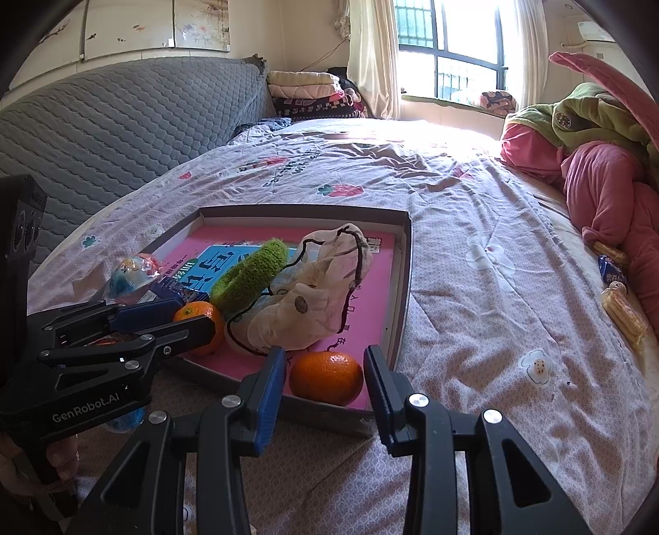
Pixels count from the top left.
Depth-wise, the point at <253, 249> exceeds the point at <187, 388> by thirteen centimetres.
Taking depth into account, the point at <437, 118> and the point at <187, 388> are two hundred eighty-nine centimetres apart.
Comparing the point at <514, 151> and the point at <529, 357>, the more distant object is the point at <514, 151>.
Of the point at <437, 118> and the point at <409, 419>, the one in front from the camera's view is the point at <409, 419>.
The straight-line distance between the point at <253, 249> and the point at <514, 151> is eighty-two centimetres.
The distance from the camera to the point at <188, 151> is eighty-six centimetres.
